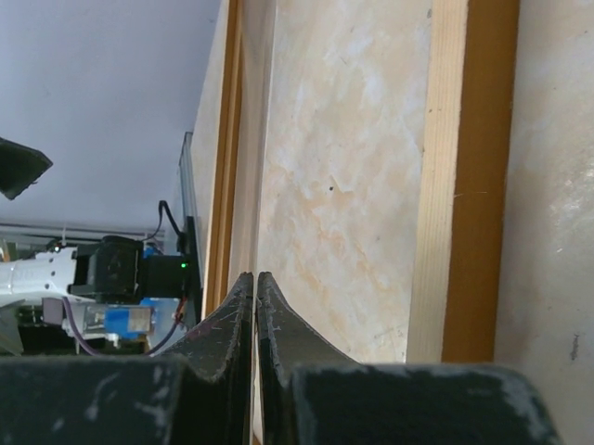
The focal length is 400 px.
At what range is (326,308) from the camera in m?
0.220

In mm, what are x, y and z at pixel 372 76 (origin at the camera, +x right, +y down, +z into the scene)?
(36, -70, 195)

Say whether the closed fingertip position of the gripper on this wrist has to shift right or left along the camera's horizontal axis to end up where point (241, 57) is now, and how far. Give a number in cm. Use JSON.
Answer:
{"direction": "left", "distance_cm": 4.3}

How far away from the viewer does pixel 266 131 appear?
0.332m

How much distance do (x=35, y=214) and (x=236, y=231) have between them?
62.9 cm

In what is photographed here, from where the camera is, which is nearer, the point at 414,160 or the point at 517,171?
the point at 517,171

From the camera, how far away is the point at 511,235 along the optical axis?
0.122m

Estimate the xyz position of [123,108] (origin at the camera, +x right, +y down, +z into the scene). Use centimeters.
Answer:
(-30.5, -20.2, 68.4)

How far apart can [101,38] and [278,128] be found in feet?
1.499

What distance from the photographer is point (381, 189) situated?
7.19 inches

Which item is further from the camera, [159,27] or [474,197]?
[159,27]

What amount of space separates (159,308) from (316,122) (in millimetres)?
783

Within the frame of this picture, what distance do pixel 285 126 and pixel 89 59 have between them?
48.8 cm

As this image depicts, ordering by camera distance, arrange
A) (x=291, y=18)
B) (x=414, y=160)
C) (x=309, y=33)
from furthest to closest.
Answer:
(x=291, y=18) → (x=309, y=33) → (x=414, y=160)

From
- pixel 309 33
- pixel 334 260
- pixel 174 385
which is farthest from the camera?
pixel 309 33

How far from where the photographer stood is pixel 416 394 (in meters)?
0.033

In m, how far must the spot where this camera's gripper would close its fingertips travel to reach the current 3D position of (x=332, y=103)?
0.127

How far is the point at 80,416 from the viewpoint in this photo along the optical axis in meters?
0.029

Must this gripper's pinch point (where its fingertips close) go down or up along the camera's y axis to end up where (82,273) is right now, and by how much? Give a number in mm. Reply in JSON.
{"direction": "down", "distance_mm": 46}

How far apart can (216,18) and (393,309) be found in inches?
23.29

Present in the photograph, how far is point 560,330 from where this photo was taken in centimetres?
10.8

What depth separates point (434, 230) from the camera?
124 millimetres

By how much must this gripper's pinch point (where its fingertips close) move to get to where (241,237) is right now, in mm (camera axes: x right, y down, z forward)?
(-38, -7, 230)

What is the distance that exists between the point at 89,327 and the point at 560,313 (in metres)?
0.999

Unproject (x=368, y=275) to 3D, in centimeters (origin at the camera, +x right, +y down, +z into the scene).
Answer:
(3.2, 2.5, 18.8)

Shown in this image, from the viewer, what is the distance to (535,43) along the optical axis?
11.9cm

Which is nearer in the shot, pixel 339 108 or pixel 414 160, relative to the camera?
pixel 414 160
